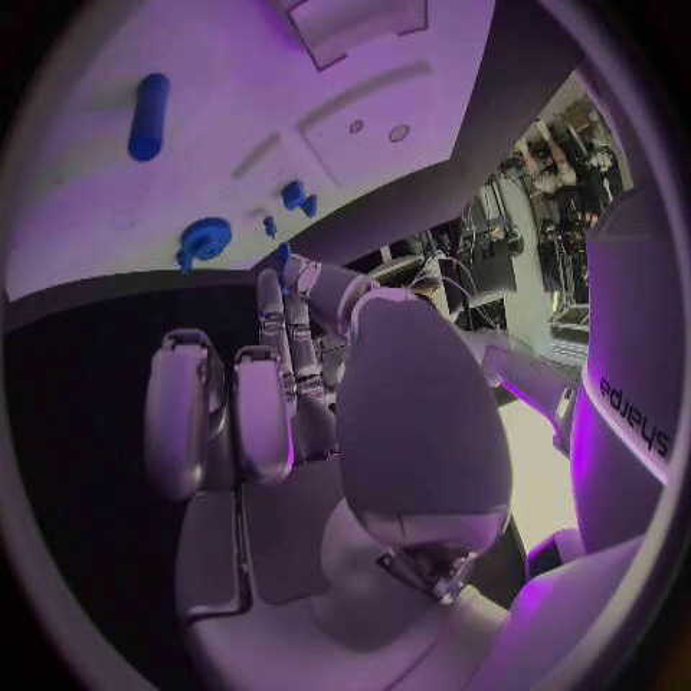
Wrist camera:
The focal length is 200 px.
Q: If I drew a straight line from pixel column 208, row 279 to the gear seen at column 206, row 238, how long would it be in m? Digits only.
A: 0.208
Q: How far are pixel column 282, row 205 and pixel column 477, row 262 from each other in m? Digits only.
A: 1.510
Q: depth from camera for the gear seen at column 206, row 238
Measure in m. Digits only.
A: 0.176
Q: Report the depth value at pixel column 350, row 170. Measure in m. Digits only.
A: 0.190
